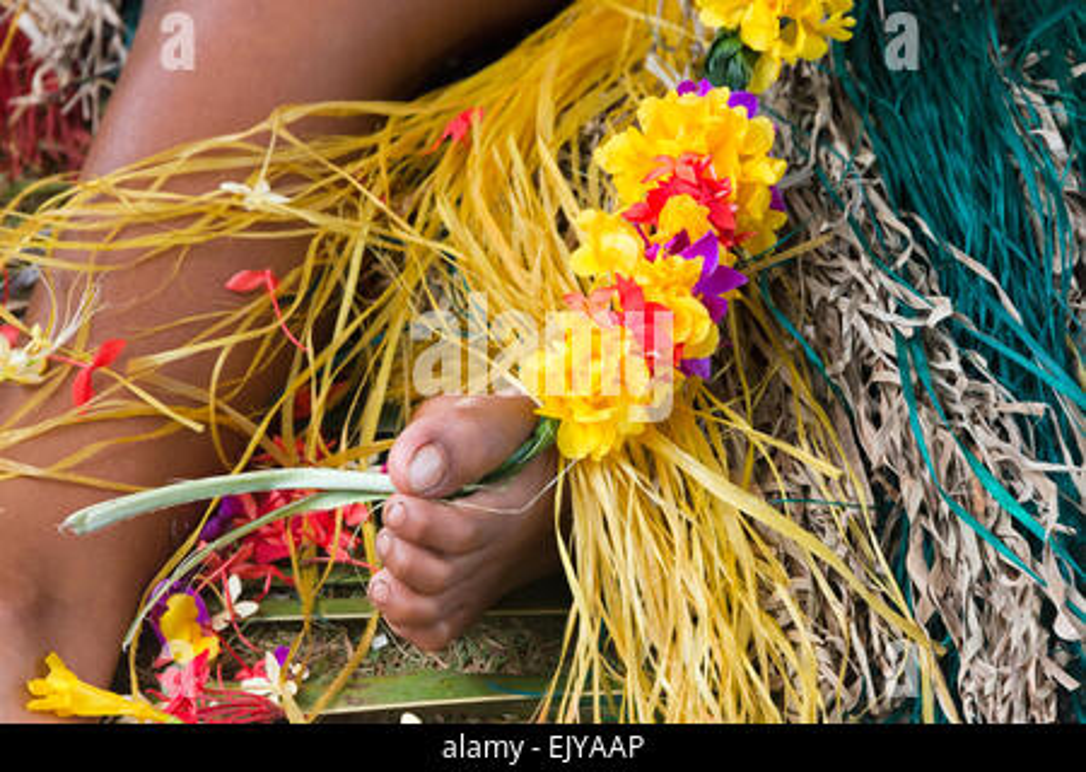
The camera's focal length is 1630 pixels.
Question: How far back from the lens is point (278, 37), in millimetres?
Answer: The depth is 665 millimetres.

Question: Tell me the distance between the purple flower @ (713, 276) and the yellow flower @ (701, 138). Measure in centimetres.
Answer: Just about 5.0 centimetres.

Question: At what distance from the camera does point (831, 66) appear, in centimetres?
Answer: Estimated at 65.7 centimetres.

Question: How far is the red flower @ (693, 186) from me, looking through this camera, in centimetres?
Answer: 58.7 centimetres.

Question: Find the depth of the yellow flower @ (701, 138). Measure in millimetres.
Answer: Around 589 millimetres.

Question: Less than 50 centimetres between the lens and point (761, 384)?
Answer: No.

